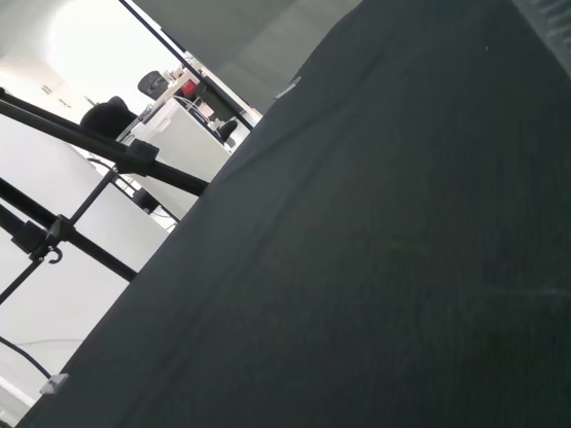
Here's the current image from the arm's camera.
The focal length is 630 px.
[request] 20 inches — is the spot at <105, 392> closer than that to the camera?
A) Yes
B) No
[reply] A
[request] 4.1 inches — is the spot at <521, 336> closer than that to the camera?
A) No
B) Yes
[reply] A
[request] 10 inches — is the spot at <99, 367> closer than that to the camera?
A) Yes
B) No
[reply] B
[request] 50 inches — is the spot at <46, 352> closer than that to the camera?
A) Yes
B) No
[reply] B
[request] 60 inches — is the spot at <104, 292> closer than that to the camera?
A) No
B) Yes
[reply] A
[request] 20 inches — is the spot at <562, 202> closer than that to the camera?
A) Yes
B) No
[reply] A
